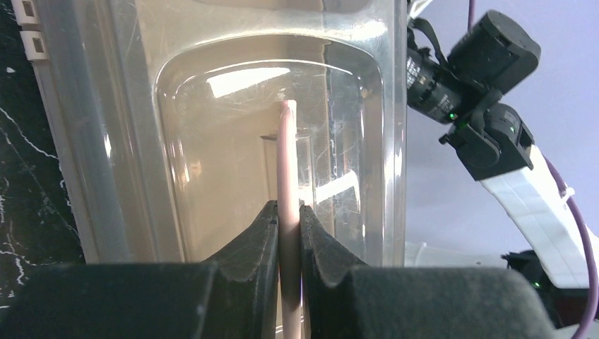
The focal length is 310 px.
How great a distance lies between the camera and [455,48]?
317mm

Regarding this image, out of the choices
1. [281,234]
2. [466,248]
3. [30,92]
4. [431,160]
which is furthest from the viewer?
[466,248]

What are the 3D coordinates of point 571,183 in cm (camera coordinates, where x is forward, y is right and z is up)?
(59.5, 54.9, -2.3)

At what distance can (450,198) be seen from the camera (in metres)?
0.755

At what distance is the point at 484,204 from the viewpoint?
0.715 metres

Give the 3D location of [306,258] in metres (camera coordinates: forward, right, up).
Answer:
(0.081, 0.003, -0.023)

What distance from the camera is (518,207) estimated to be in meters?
0.356

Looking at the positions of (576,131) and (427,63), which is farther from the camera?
(576,131)

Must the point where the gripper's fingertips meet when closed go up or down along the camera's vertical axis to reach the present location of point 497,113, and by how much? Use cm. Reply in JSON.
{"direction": "up", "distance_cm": 8.3}

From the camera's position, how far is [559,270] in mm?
368

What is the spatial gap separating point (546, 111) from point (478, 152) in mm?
368

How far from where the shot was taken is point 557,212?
341 millimetres

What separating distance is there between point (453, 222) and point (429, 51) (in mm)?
581

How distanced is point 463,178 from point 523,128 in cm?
39.8

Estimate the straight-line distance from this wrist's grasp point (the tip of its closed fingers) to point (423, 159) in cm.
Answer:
67.6

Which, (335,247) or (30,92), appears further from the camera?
(30,92)

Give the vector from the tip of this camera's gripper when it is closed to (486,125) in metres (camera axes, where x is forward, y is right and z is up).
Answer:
(0.175, 0.209, 0.068)

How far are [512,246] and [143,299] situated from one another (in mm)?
898

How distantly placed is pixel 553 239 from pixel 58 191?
1.762 ft

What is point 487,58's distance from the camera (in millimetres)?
293

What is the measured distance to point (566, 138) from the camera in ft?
1.860

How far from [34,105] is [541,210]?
0.528 m

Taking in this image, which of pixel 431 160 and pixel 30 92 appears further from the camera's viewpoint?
pixel 431 160

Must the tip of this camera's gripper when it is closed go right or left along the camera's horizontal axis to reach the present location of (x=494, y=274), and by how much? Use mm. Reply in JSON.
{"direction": "right", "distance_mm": 24}

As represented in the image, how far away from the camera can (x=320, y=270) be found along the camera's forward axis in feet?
0.229

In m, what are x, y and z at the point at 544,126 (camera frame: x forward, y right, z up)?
(0.577, 0.479, 0.088)

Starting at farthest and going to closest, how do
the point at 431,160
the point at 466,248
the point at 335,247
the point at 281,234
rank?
the point at 466,248 → the point at 431,160 → the point at 281,234 → the point at 335,247
